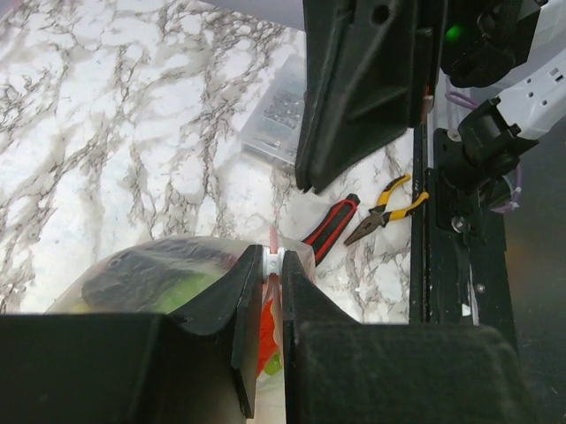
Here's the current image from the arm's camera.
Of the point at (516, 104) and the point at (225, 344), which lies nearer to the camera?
The nearer one is the point at (225, 344).
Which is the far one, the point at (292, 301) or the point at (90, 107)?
The point at (90, 107).
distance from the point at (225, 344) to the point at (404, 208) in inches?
I get 19.0 inches.
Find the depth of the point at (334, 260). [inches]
18.5 inches, roughly.
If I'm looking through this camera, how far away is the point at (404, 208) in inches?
Somewhere near 20.2 inches.
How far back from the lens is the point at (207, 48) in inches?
Around 23.9 inches.
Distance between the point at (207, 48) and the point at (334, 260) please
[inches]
Estimated: 17.1 inches.
